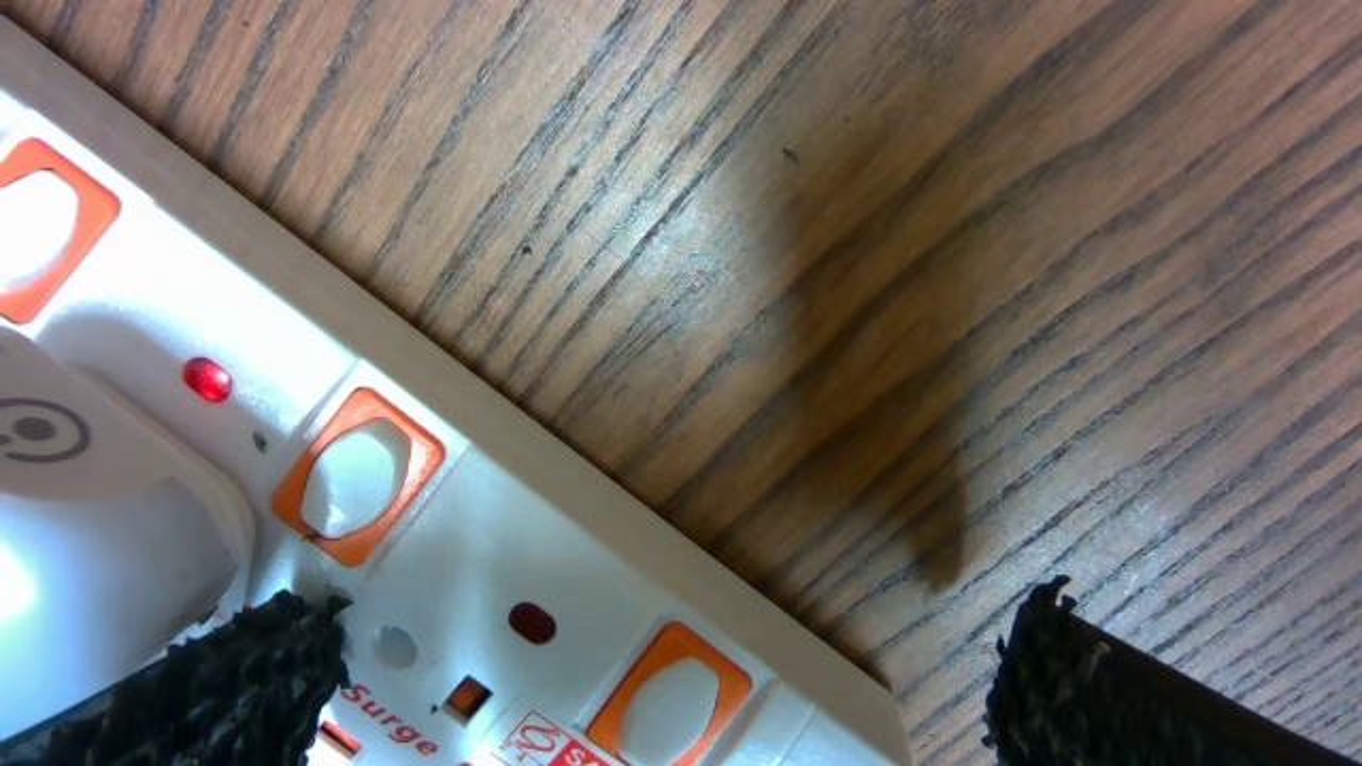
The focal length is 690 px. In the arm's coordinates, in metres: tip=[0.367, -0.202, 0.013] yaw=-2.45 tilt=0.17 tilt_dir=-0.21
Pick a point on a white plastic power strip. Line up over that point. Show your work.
White plastic power strip: pixel (196, 284)
Where the gripper would land: (676, 617)
Offset right in the picture ≈ -0.065 m
Offset up in the picture ≈ 0.046 m
Picture right, in the arm's axes = (cos(yaw), sin(yaw)) = (cos(-2.45), sin(-2.45)) = (-0.770, -0.638)
Picture up, in the arm's axes = (-sin(yaw), cos(yaw)) = (0.638, -0.770)
Move = offset right * picture right + offset up * picture up = -0.065 * (-0.770, -0.638) + 0.046 * (0.638, -0.770) = (0.079, 0.006) m
Goal = tip + move = (0.367, -0.202) + (0.079, 0.006) = (0.446, -0.196) m
Length of the move = sqrt(0.079^2 + 0.006^2) = 0.079 m
Lined up to begin with (within 0.02 m)? 0.079 >= 0.02, so no
